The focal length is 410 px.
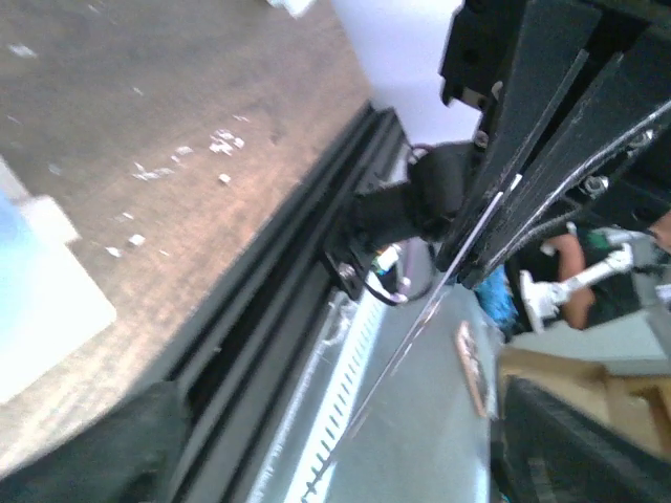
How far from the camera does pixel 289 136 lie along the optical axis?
1.285ft

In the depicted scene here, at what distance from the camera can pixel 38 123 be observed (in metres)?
0.197

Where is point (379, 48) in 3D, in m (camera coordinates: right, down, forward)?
(0.062, -0.323, 0.640)

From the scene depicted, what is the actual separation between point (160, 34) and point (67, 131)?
116 millimetres

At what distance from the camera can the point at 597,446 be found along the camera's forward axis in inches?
2.39

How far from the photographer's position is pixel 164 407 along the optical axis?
0.083 metres

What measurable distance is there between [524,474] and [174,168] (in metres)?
0.251

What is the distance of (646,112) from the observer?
0.101 meters

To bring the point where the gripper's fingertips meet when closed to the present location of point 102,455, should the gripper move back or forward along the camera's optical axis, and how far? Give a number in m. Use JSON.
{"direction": "back", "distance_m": 0.032}

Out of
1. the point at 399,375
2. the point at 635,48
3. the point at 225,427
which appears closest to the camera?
the point at 635,48

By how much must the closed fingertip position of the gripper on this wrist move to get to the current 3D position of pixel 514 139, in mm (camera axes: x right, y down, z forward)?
(44, -64, 10)

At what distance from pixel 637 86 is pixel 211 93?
0.923ft

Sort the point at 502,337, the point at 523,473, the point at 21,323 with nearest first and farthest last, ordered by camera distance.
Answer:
the point at 523,473, the point at 21,323, the point at 502,337

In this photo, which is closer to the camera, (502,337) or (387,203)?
(387,203)

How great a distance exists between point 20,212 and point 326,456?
258 mm

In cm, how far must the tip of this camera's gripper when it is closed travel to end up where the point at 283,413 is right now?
21.1

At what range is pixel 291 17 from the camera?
45.5 centimetres

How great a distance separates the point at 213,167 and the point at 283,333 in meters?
0.132

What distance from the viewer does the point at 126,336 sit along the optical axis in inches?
8.20

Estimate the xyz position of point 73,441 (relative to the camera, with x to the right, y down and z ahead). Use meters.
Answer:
(-0.042, 0.030, 0.065)

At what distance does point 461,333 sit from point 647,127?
1.983 feet

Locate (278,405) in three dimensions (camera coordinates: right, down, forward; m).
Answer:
(-0.043, 0.104, 0.285)

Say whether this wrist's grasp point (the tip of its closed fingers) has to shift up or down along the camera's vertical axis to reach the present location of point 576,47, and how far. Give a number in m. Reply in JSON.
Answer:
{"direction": "up", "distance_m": 0.089}

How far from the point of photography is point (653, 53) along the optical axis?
102 mm

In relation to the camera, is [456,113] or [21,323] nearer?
[21,323]

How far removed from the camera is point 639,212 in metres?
0.147

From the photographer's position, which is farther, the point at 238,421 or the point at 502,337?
the point at 502,337
